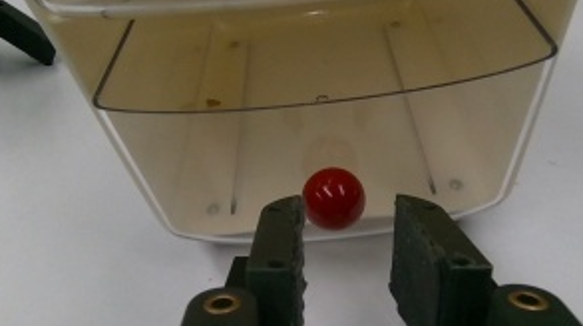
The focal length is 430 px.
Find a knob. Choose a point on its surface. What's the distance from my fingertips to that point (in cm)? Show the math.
Where the fingertips would meet: pixel (345, 225), depth ≈ 11.2 cm
Knob: pixel (335, 197), depth ≈ 9.9 cm
Ahead = object depth − fingertip depth = 9.9 − 11.2 = -1.3 cm
Right of the fingertips ≈ -0.3 cm
Down from the fingertips ≈ -0.7 cm
Straight-line distance = √(ahead² + right² + down²) = √((-1.3)² + (-0.3)² + (-0.7)²) = 1.5 cm
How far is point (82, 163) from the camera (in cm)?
22.6
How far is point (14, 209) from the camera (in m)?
0.208
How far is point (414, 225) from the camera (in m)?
0.085
